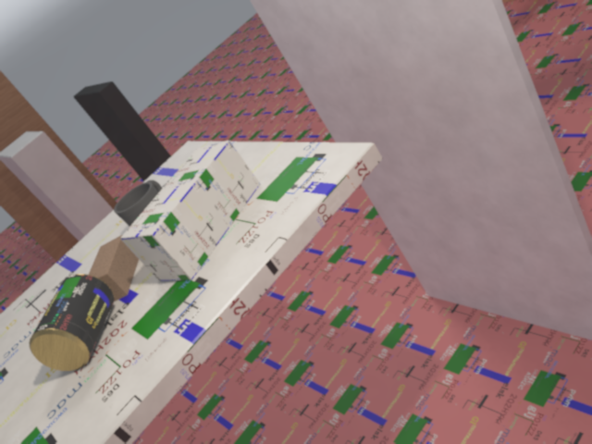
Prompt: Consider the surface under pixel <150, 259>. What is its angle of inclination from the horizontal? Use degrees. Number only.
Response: 90

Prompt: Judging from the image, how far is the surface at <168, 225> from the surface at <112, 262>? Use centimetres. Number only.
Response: 14.3

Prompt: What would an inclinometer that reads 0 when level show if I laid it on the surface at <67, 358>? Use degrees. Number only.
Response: 90

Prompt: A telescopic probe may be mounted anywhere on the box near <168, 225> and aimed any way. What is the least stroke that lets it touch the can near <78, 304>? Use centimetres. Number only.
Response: 5.7

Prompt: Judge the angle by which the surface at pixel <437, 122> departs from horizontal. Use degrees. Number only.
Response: 90

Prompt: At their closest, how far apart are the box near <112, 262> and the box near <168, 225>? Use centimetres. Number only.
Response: 5.6

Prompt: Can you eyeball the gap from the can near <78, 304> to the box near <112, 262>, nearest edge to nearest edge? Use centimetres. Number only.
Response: 0.8

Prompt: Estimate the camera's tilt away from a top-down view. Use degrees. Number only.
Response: 61

